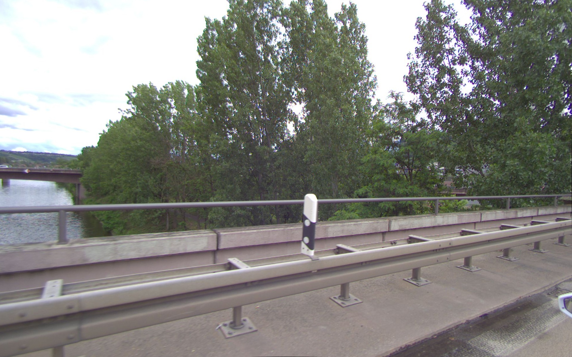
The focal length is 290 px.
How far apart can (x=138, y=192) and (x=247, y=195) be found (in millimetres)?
27244

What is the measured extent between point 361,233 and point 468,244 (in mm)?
1515

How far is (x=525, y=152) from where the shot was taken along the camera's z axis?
9.90 m

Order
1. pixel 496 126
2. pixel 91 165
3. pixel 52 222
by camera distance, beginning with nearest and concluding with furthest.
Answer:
pixel 52 222
pixel 496 126
pixel 91 165

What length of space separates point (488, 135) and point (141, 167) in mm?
44902

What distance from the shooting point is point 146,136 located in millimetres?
43503

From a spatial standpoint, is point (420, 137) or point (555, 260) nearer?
point (555, 260)

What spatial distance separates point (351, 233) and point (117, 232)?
5999cm

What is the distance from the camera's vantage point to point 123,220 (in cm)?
5763

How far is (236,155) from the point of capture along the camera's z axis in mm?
22621

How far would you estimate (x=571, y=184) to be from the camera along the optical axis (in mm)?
10436

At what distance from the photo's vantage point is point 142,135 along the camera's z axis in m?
46.4

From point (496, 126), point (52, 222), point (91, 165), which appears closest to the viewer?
point (52, 222)

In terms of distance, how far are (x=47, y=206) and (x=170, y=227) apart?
50.6 metres

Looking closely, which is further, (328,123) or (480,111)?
(328,123)

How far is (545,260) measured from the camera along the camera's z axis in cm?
539

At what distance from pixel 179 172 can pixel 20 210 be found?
41913 millimetres

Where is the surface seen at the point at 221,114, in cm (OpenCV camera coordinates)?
(-596, -575, 2630)

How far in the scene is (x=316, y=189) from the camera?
59.3 ft

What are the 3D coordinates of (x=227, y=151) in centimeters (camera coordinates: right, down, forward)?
(-464, -214, 2239)

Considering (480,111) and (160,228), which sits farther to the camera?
(160,228)

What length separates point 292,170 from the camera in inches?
868

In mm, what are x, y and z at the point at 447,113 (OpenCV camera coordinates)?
(7300, -2956, 13414)
